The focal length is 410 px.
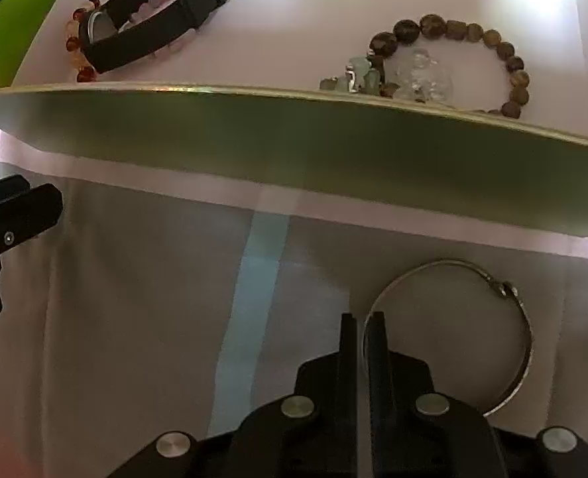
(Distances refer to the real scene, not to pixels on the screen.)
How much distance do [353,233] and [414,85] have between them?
6.3 centimetres

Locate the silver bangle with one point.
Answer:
(504, 314)

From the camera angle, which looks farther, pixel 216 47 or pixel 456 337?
pixel 216 47

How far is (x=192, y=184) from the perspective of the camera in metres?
0.168

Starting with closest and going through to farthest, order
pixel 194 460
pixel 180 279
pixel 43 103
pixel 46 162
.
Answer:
pixel 194 460, pixel 43 103, pixel 180 279, pixel 46 162

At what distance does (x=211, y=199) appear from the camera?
6.47 inches

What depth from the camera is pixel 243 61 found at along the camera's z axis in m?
0.173

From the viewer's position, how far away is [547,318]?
12.4 centimetres

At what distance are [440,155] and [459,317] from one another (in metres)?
0.067

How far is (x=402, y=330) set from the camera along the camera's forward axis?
0.137 meters

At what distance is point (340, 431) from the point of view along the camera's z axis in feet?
0.252

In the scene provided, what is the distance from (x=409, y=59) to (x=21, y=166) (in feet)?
0.718

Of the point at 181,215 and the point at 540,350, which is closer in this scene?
the point at 540,350

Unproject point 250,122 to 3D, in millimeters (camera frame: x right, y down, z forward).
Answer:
(-11, -29, 100)

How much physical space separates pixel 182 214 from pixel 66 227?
0.231 ft

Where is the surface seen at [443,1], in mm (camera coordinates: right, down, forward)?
(65, -110, 156)

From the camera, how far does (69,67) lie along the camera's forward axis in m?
0.200

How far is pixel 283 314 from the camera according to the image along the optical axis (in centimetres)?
14.8
